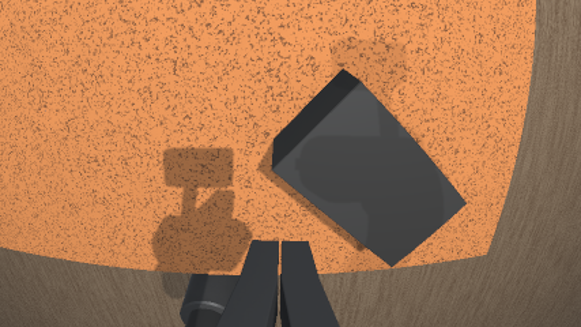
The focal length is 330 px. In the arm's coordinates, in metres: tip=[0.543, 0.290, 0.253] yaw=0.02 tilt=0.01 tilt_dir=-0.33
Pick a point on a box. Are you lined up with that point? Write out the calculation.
Box: at (365, 170)
Where the gripper would land: (280, 95)
Error right in the picture: about 0.076 m
Error up in the picture: about -0.050 m
Picture right, in the arm's axes = (cos(yaw), sin(yaw)) = (cos(0.02), sin(0.02)) = (1.000, 0.020)
Picture up, in the arm's axes = (-sin(yaw), cos(yaw)) = (-0.020, 1.000)
Move = error right * picture right + error up * picture up = 0.076 * (1.000, 0.020) + (-0.050) * (-0.020, 1.000) = (0.077, -0.048) m
Target = tip + move = (0.543, 0.290) + (0.077, -0.048) = (0.620, 0.242) m
Length of the move = sqrt(0.077^2 + (-0.048)^2) = 0.091 m
Lined up (within 0.02 m)? 0.091 >= 0.02, so no
